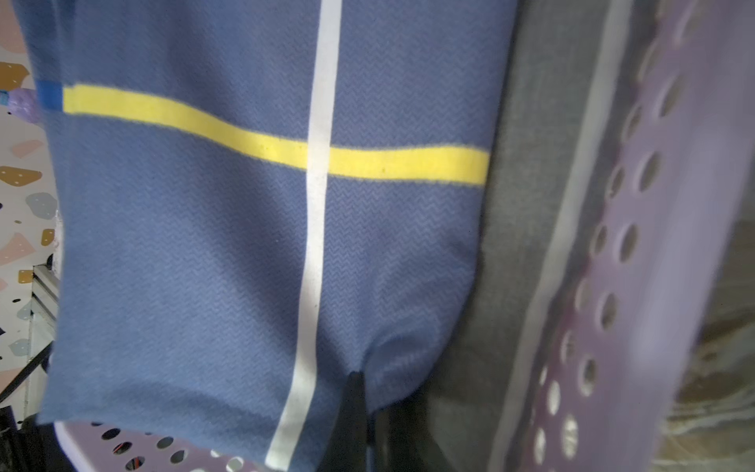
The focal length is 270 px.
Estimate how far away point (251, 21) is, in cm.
8.1
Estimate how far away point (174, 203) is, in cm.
8.1
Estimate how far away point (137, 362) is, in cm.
9.3
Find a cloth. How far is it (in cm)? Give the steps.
Position in the image: (200, 340)
Edges: (65, 235), (478, 235)
Size in pixels = 478 − 65 = 413 px
Real size ≈ 13.8 cm
Depth = focal length × real size ÷ size in pixels = 270 × 13.8 ÷ 413 = 9.0 cm
